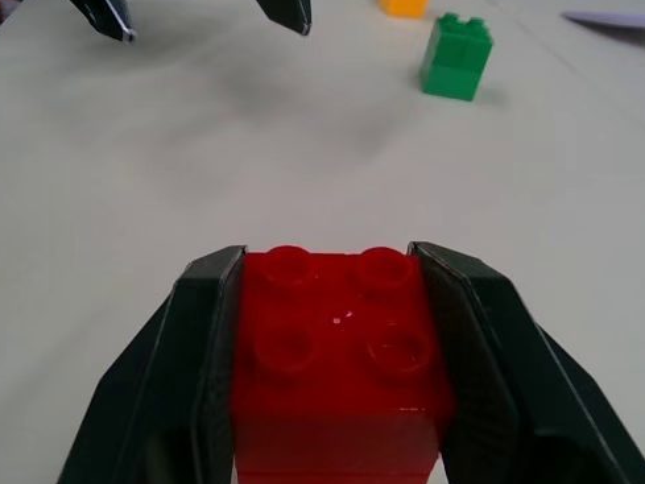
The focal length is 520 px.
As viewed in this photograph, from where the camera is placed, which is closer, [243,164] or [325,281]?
[325,281]

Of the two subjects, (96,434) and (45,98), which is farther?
(45,98)

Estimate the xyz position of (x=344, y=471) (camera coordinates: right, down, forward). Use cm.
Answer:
(0.4, 3.7, 8.5)

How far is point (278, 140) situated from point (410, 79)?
0.124 meters

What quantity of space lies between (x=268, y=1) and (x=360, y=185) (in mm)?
106

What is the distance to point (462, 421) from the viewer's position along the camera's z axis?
0.073m

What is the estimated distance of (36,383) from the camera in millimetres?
140

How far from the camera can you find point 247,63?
1.010 feet

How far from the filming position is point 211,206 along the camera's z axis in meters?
0.206

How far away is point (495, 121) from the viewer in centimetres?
30.6

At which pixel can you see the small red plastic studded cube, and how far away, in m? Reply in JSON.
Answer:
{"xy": [338, 376], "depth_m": 0.077}

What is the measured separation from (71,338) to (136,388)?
106 millimetres

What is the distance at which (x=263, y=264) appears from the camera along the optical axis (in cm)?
8.9

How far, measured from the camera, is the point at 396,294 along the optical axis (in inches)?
3.47

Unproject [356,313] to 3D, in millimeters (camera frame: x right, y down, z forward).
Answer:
(6, 11, 85)

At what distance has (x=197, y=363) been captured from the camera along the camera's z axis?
0.061 m

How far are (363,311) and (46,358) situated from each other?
10.7cm

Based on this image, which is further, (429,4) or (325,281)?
(429,4)
